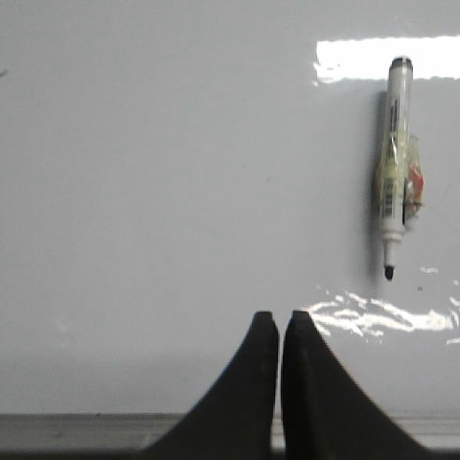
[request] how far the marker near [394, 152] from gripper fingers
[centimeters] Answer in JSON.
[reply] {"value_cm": 18.8}
